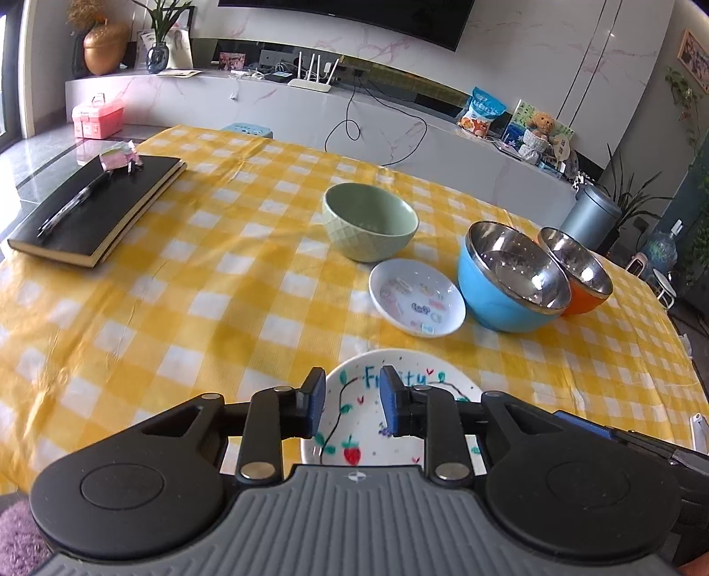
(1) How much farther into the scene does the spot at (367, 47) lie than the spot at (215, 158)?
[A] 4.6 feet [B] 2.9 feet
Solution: [B] 2.9 feet
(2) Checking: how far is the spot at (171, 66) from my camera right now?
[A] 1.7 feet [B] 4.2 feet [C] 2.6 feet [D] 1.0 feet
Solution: [B] 4.2 feet
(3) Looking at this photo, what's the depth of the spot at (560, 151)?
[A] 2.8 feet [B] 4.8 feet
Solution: [B] 4.8 feet
